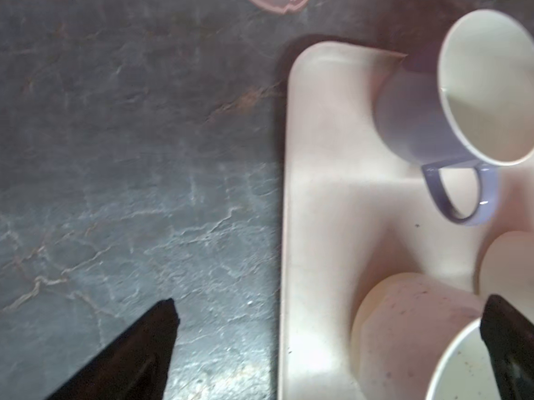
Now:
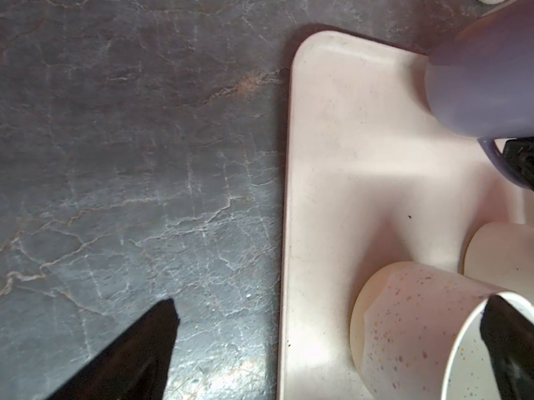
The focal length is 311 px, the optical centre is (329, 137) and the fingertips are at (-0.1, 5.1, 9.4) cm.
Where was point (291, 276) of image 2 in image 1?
[291, 285]
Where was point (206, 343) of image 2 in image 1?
[210, 346]
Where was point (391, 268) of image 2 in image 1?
[393, 279]
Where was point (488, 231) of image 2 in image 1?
[506, 241]
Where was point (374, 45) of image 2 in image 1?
[376, 52]
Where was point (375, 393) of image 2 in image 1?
out of view
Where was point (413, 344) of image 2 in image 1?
[401, 360]
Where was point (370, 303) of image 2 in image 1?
[368, 315]
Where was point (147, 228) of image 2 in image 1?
[154, 237]
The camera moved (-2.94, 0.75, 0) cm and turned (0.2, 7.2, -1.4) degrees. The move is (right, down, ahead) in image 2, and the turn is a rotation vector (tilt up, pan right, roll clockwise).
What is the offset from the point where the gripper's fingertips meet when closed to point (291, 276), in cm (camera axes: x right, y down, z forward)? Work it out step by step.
In image 1: (291, 285)
Lens distortion: small
Without the rotation = (291, 285) rotated by (-0.2, -7.2, 1.4) degrees = (247, 289)
Disparity in x = 247 - 291 = -44 px
Pixels from centre = 247 - 329 = -82 px
Depth = (focal length × move right - pixels from centre × move ahead) / disparity = (311 × (-2.94) - (-82) × 0) / (-44) = (-914.34 - 0) / (-44) = -914.34 / (-44) = 20.8 cm
Right of the camera ≈ -2.5 cm
Down from the camera ≈ 8.7 cm
Offset = (right, down, depth) - fingertips = (-2.5, 8.7, 20.8) - (-0.1, 5.1, 9.4) = (-2.4, 3.6, 11.4) cm
Between the fingers? no
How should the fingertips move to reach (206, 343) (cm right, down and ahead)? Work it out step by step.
In image 1: (210, 346)
Lens distortion: small
Without the rotation = (210, 346) rotated by (-0.2, -7.2, 1.4) degrees = (157, 357)
Disparity in x = 157 - 206 = -49 px
Pixels from centre = 157 - 329 = -172 px
Depth = (focal length × move right - pixels from centre × move ahead) / disparity = (311 × (-2.94) - (-172) × 0) / (-49) = (-914.34 - 0) / (-49) = -914.34 / (-49) = 18.7 cm
Right of the camera ≈ -7.4 cm
Down from the camera ≈ 11.6 cm
Offset = (right, down, depth) - fingertips = (-7.4, 11.6, 18.7) - (-0.1, 5.1, 9.4) = (-7.3, 6.5, 9.3) cm
Between the fingers? no
